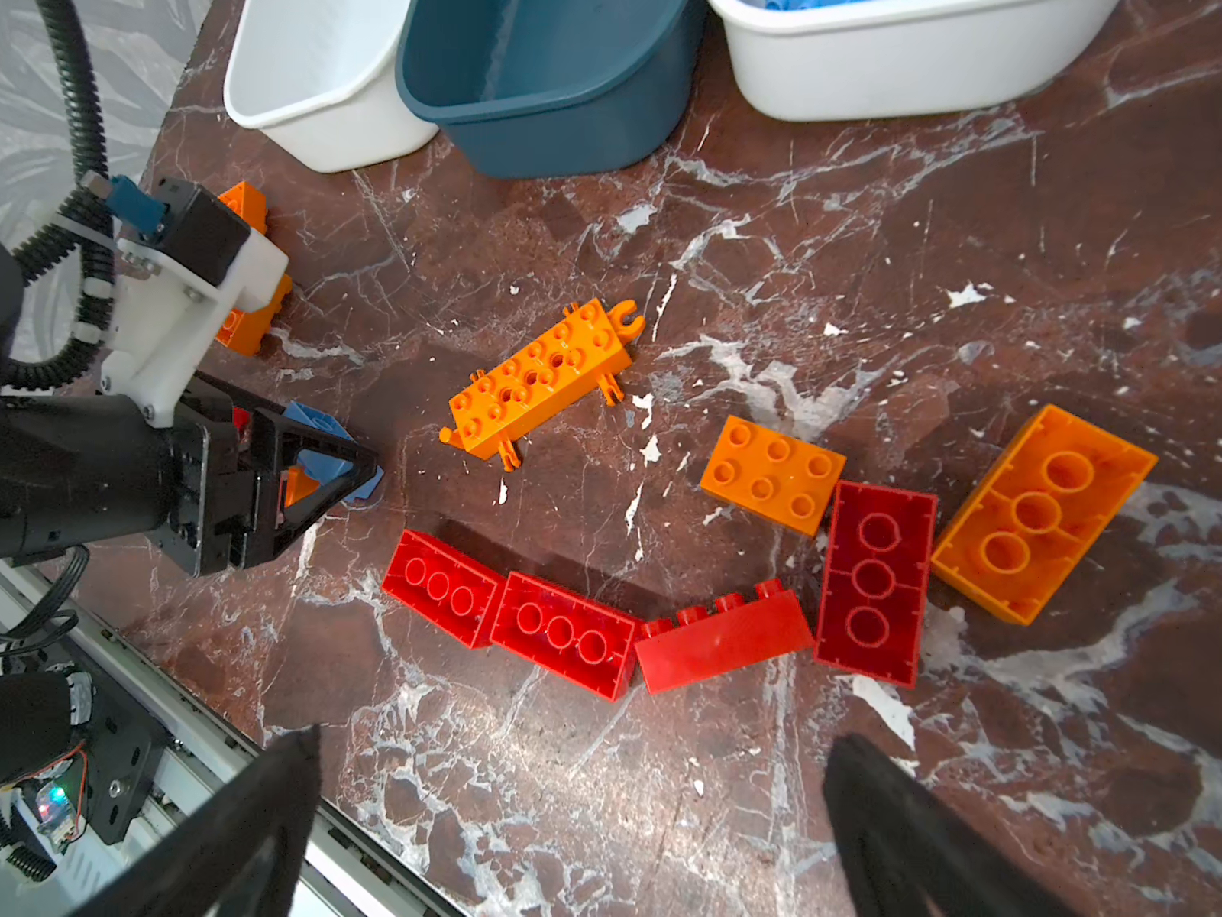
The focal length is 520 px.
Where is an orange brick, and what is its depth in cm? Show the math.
Location: (1065, 475)
Endpoints: (970, 597), (1101, 430)
Apparent span = sqrt((1101 - 970)^2 + (597 - 430)^2) = 212 px
Physical span ≈ 6.7 cm
Depth = focal length * physical span / apparent span = 520 * 6.7 / 212 = 16.4 cm
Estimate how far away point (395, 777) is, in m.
0.270
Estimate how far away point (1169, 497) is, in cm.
17.7
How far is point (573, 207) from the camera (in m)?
0.302
